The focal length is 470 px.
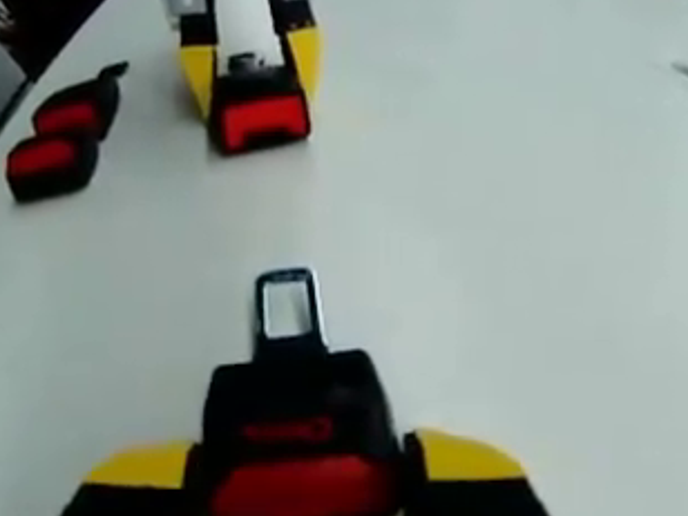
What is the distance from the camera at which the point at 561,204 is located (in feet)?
0.680

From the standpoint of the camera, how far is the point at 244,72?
266 millimetres

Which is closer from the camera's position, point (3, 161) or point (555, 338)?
point (555, 338)

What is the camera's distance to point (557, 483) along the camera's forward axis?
0.386ft

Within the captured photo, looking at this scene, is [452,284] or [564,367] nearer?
[564,367]

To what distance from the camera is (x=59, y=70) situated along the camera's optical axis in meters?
0.404

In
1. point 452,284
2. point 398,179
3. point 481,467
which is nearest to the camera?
point 481,467

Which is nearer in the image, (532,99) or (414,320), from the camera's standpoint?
(414,320)

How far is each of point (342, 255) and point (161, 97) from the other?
0.218 meters

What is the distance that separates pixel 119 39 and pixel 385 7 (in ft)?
1.001

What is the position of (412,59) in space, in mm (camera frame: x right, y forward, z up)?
(56, 339, 152)

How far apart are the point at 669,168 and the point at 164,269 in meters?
0.277

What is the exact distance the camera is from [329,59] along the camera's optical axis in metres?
0.346

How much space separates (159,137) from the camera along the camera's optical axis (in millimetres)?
269

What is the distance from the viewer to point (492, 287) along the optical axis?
0.568 feet

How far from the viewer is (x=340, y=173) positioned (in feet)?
0.757

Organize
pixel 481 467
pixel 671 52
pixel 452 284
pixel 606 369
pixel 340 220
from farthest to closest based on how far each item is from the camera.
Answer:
1. pixel 671 52
2. pixel 340 220
3. pixel 452 284
4. pixel 606 369
5. pixel 481 467

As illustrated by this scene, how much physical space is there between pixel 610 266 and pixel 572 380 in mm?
62

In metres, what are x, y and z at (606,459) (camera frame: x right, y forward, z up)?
(0.083, 0.121, -0.062)

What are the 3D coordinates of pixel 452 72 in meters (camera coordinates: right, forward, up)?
(0.082, 0.319, 0.133)

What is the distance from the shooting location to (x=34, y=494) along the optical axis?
0.371ft

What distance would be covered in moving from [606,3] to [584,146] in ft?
1.480

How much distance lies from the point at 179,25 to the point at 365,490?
0.264m
